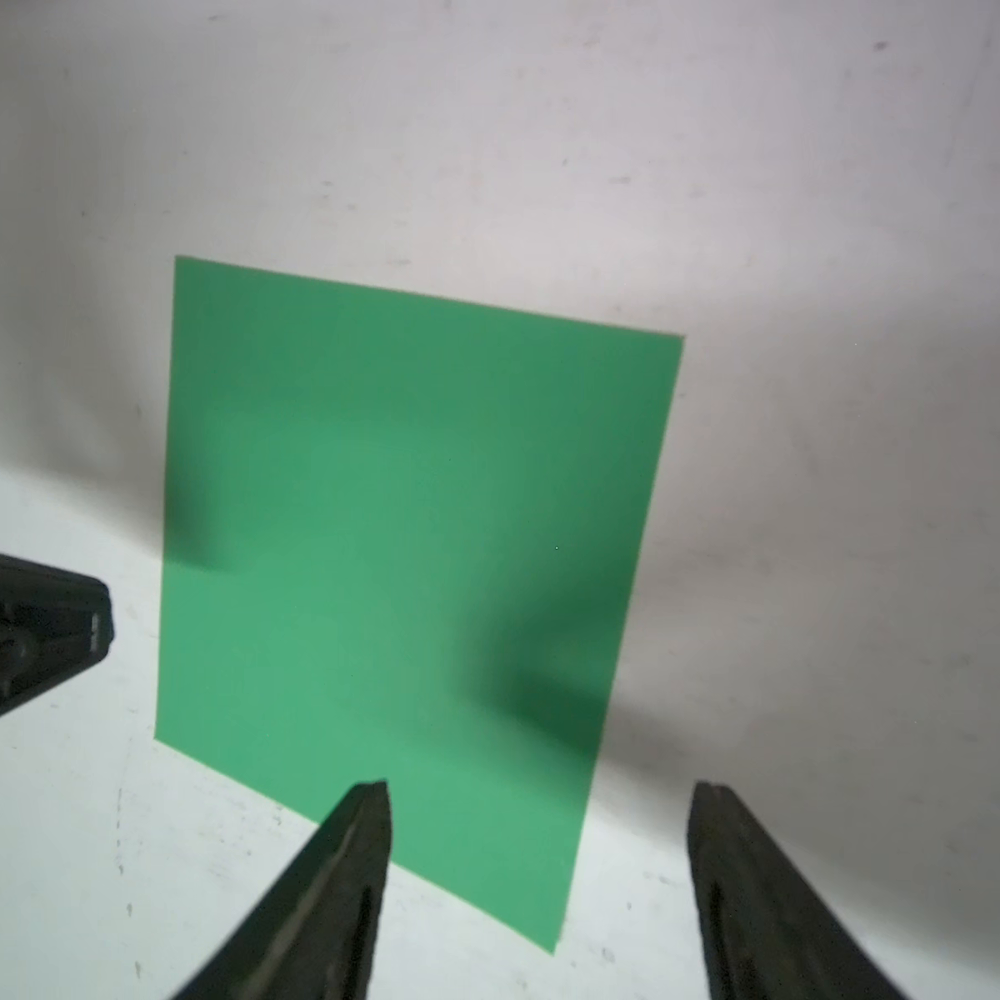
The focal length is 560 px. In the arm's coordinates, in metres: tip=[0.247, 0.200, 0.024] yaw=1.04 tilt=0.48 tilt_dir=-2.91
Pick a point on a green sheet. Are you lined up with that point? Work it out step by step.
Green sheet: at (416, 449)
Spot straight below the gripper: (564, 756)
Error right in the picture ≈ -0.032 m
Error up in the picture ≈ 0.057 m
Picture right, in the arm's axes = (cos(yaw), sin(yaw)) = (cos(1.04), sin(1.04)) = (0.506, 0.862)
Picture up, in the arm's axes = (-sin(yaw), cos(yaw)) = (-0.862, 0.506)
Move = error right * picture right + error up * picture up = -0.032 * (0.506, 0.862) + 0.057 * (-0.862, 0.506) = (-0.065, 0.001) m
Goal = tip + move = (0.247, 0.200) + (-0.065, 0.001) = (0.182, 0.201) m
Distance to move = sqrt((-0.065)^2 + 0.001^2) = 0.065 m
Lined up (within 0.02 m)? 0.065 >= 0.02, so no
